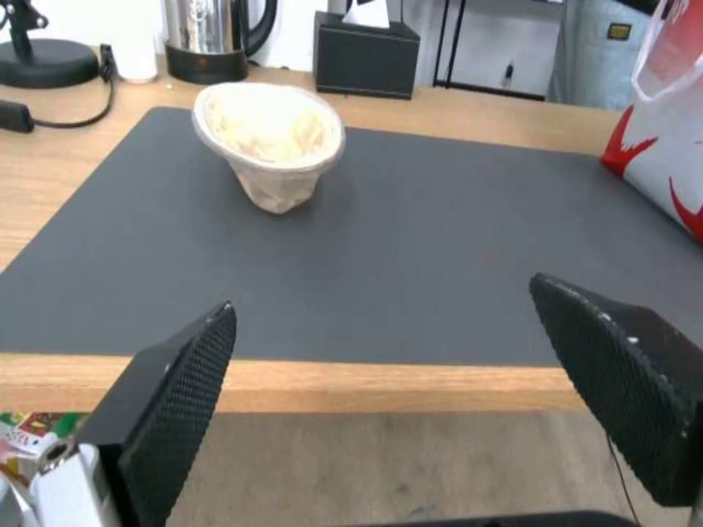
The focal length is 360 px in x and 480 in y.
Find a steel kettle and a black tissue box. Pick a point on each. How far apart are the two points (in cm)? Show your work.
Steel kettle: pixel (211, 41), depth ≈ 61.8 cm
Black tissue box: pixel (357, 59), depth ≈ 68.0 cm
Offset in the image plane ≈ 25.8 cm
Depth offset = 68.0 - 61.8 = 6.2 cm
Total distance = √(offset in the image plane² + depth offset²) = √(25.8² + 6.2²) = 26.5 cm
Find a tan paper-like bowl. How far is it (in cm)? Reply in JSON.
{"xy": [277, 185], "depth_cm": 33.9}
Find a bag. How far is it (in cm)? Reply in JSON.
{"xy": [655, 145], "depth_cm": 50.0}
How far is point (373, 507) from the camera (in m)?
0.953
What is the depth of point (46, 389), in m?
0.218
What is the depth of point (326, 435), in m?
1.065
